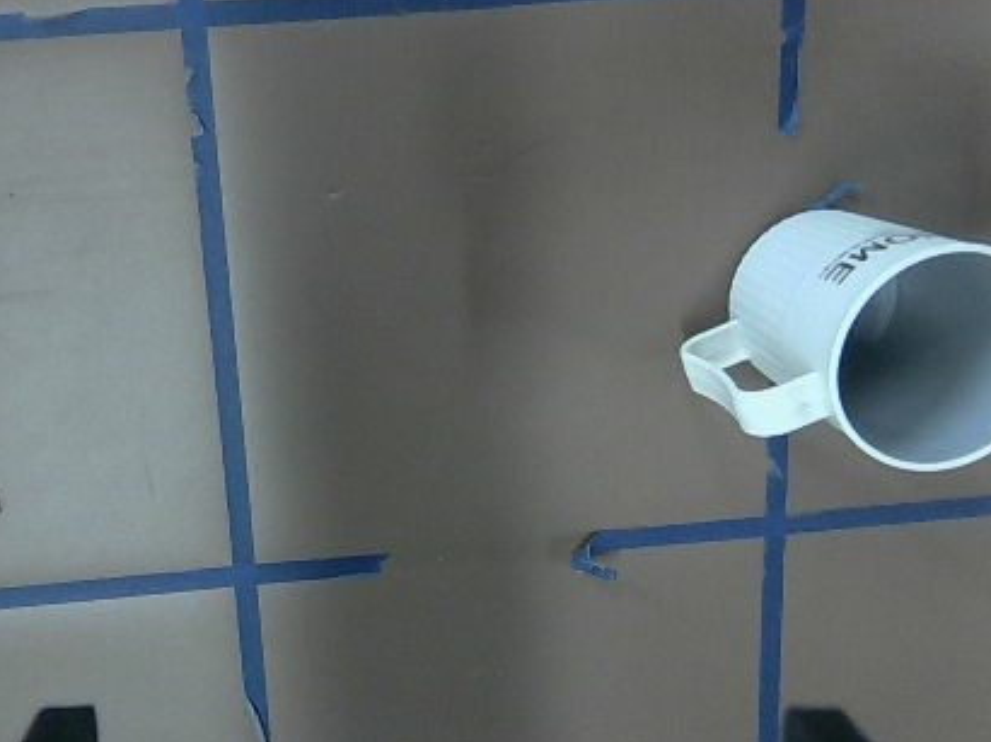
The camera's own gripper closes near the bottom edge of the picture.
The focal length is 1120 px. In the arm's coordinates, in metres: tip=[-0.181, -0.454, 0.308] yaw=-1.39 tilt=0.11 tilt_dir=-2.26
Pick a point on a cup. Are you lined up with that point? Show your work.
Cup: pixel (910, 339)
Spot straight below the gripper: (323, 321)
Gap right in the image ≈ 0.237 m
Gap up in the image ≈ -0.010 m
Image right, in the arm's axes = (cos(yaw), sin(yaw)) = (cos(-1.39), sin(-1.39)) = (0.180, -0.984)
Image up, in the arm's axes = (-sin(yaw), cos(yaw)) = (0.984, 0.180)
Move = gap right × image right + gap up × image up = 0.237 × (0.180, -0.984) + (-0.010) × (0.984, 0.180) = (0.033, -0.235) m
Target = tip + move = (-0.181, -0.454) + (0.033, -0.235) = (-0.148, -0.689) m
Distance to move = √(0.033² + (-0.235)²) = 0.237 m
Lined up (within 0.02 m)? 0.237 ≥ 0.02, so no
